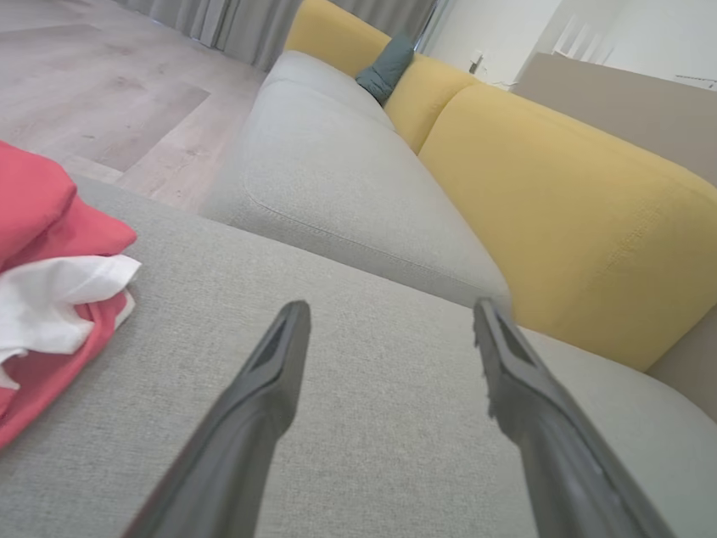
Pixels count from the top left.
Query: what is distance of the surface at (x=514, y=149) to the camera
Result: 104.0 centimeters.
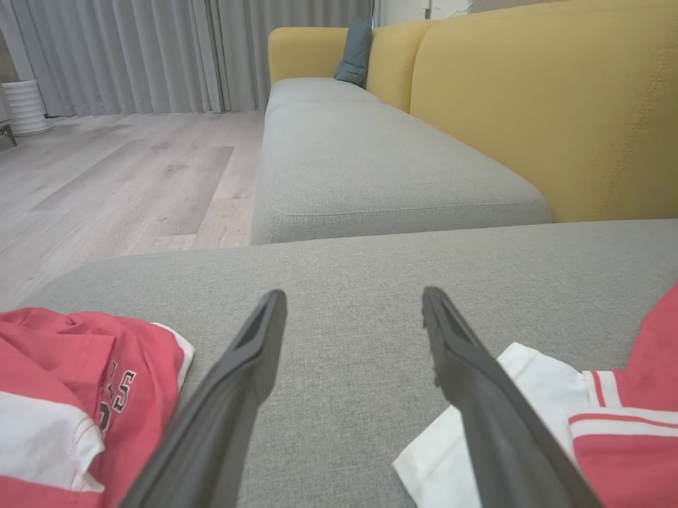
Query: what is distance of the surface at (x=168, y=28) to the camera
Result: 307.0 centimeters.
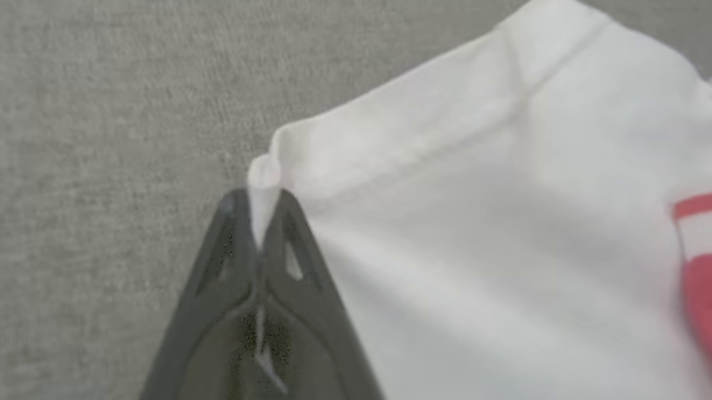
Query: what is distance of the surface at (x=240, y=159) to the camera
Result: 10.8 centimeters.
